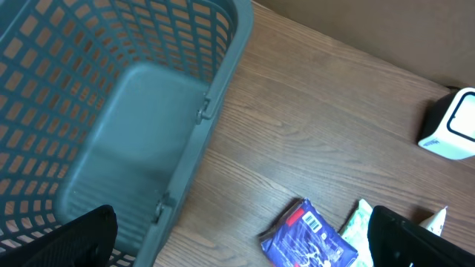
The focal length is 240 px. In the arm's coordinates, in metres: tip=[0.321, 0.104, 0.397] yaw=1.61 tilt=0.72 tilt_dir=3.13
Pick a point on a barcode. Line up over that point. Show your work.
Barcode: pixel (309, 218)
Spot straight below the gripper: (229, 203)
Gap right in the image ≈ 0.140 m
Gap up in the image ≈ -0.026 m
Image right, in the arm's axes = (cos(yaw), sin(yaw)) = (cos(1.61), sin(1.61)) = (-0.039, 0.999)
Image up, in the arm's axes = (-sin(yaw), cos(yaw)) = (-0.999, -0.039)
Move = gap right × image right + gap up × image up = 0.140 × (-0.039, 0.999) + (-0.026) × (-0.999, -0.039) = (0.021, 0.141) m
New position = tip + move = (0.321, 0.104) + (0.021, 0.141) = (0.342, 0.245) m
Length of the move = √(0.021² + 0.141²) = 0.143 m
Lined up before moving (within 0.02 m)? 0.143 ≥ 0.02, so no
